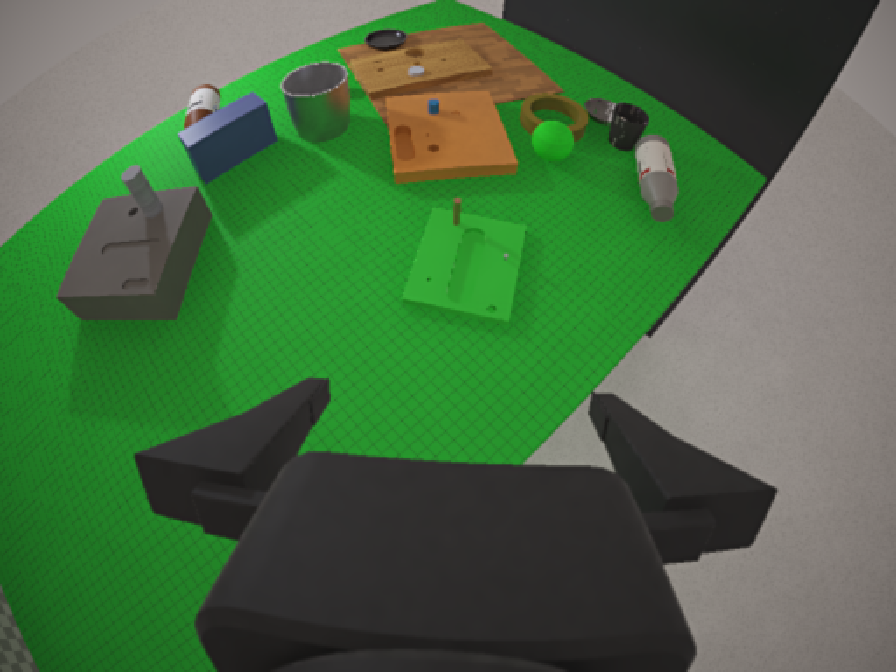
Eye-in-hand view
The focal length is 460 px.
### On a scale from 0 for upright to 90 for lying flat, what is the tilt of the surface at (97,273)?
90°

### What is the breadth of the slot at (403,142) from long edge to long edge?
2.4cm

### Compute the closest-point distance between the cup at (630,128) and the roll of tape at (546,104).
3.4cm

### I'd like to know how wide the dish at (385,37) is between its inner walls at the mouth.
7.5cm

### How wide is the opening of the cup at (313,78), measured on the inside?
8.9cm

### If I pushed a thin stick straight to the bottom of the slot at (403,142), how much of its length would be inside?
1.4cm

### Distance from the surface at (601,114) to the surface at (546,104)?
9.1cm

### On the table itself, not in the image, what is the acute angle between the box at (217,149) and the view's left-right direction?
43°

